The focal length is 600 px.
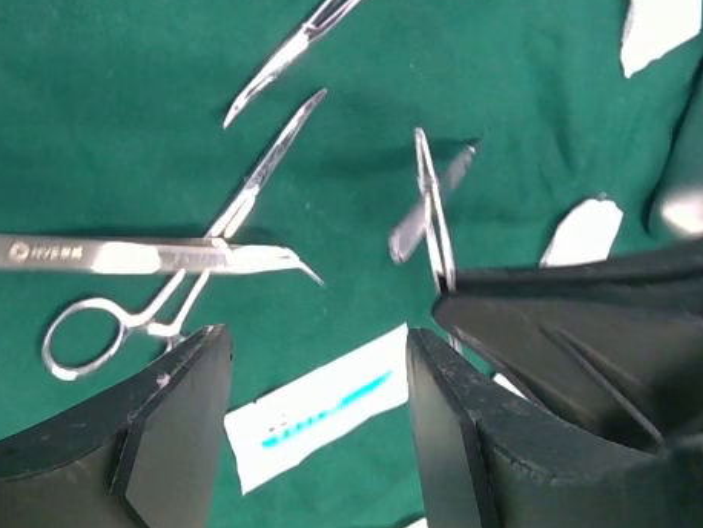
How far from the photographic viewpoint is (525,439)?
0.078 metres

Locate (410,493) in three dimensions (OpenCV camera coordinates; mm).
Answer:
(34, 131, 340)

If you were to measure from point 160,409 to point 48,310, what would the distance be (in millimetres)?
109

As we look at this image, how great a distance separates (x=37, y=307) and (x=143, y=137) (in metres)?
0.060

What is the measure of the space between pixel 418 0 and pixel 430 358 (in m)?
0.145

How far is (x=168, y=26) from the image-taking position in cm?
16.7

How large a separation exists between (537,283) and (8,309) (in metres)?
0.161

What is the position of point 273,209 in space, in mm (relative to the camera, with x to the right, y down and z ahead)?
(-27, -19, 212)

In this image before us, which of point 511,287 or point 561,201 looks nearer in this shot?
point 511,287

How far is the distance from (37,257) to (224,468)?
123mm

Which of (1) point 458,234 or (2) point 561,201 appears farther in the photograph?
(2) point 561,201

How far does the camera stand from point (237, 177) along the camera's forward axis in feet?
0.652

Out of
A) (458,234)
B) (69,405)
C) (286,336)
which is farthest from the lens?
(458,234)

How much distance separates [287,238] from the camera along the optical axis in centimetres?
22.0

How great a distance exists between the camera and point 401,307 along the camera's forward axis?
0.272m

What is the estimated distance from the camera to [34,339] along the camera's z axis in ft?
0.595

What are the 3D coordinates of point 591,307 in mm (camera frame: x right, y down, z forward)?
(71, 13, 179)

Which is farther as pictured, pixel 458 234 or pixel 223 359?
pixel 458 234

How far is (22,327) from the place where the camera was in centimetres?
17.8

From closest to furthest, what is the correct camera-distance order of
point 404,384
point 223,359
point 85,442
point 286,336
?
point 85,442 < point 223,359 < point 286,336 < point 404,384

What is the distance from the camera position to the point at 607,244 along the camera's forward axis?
0.340 meters

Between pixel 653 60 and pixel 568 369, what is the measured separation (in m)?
0.194

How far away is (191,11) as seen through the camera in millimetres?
169
